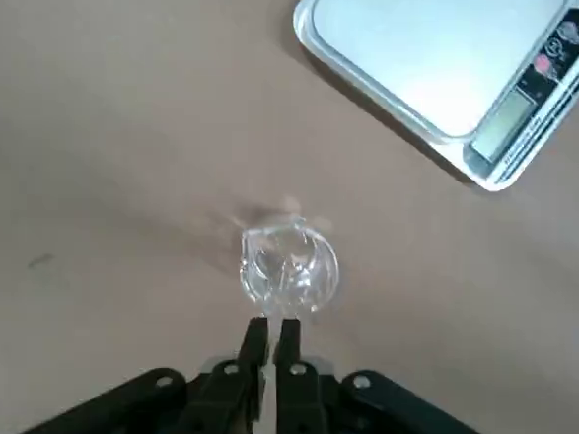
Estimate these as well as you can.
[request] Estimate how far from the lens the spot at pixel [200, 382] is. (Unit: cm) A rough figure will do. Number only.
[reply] 11
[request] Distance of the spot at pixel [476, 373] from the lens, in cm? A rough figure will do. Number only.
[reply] 33
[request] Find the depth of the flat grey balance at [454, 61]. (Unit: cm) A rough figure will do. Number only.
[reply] 25
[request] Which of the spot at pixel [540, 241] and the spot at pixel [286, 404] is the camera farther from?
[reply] spot at pixel [540, 241]
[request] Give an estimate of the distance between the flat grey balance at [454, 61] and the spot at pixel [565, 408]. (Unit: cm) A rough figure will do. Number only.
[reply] 32
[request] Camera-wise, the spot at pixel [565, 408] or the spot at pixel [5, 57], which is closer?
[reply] spot at pixel [5, 57]
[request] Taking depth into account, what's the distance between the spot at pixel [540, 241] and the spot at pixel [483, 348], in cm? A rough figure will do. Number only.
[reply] 10
